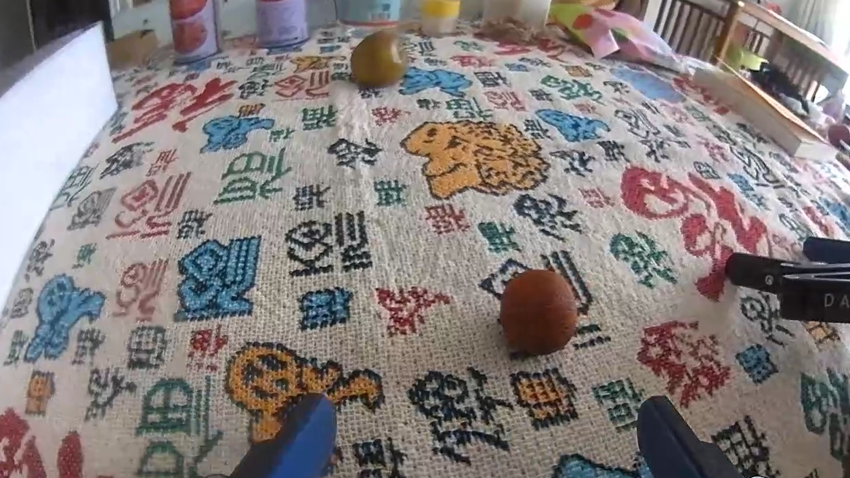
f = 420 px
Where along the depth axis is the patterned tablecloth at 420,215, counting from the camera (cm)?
~20.4 cm
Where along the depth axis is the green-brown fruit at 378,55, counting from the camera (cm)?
~28.2 cm
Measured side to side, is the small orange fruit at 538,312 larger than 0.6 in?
yep
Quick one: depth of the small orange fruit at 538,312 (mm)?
~142 mm
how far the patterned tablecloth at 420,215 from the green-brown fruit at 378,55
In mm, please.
~170 mm
